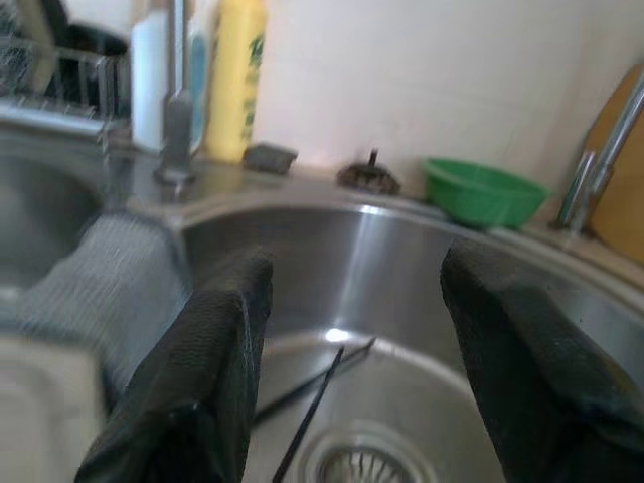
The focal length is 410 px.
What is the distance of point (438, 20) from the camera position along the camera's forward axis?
0.448 metres

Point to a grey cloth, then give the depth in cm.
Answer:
(111, 271), 22.2 cm

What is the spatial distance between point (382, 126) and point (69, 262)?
0.369 meters

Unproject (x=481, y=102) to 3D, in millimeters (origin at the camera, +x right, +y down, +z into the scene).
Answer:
(190, -159, 486)

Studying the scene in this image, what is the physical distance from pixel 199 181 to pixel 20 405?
0.272 meters

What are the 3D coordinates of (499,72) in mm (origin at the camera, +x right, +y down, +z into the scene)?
(207, -189, 475)

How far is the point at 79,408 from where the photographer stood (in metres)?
0.144

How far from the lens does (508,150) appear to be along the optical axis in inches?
20.10

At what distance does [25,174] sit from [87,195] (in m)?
0.092

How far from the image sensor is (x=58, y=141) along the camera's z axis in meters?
0.405

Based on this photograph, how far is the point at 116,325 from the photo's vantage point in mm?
191

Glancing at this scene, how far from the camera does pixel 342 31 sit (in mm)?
443

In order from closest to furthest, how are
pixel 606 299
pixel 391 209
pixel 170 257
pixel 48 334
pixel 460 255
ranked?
1. pixel 460 255
2. pixel 48 334
3. pixel 170 257
4. pixel 606 299
5. pixel 391 209

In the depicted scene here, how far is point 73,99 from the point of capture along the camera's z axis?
0.397 metres

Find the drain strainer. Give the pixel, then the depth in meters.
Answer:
[360, 467], 0.368 meters

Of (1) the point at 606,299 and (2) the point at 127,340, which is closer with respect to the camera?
(2) the point at 127,340

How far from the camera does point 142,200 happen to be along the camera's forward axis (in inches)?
12.75

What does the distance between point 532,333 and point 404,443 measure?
0.381 m
